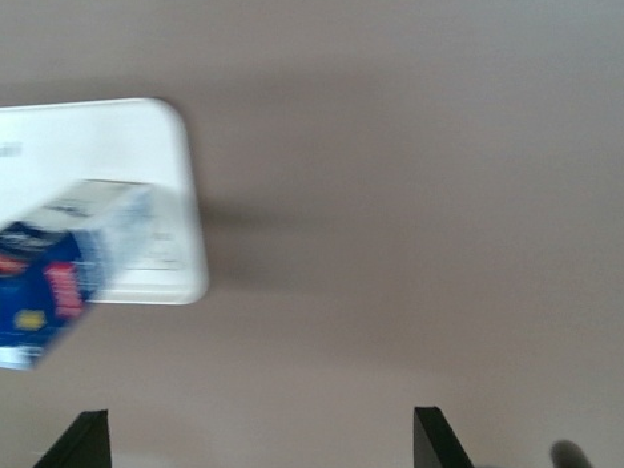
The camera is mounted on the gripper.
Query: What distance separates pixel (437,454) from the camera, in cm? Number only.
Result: 12.4
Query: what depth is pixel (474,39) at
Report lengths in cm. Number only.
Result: 41.8
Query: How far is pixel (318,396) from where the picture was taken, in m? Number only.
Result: 0.586
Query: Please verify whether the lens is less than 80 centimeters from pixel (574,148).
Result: yes
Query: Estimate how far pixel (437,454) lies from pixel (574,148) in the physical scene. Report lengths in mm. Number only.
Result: 387
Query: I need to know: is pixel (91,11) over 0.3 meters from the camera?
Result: yes
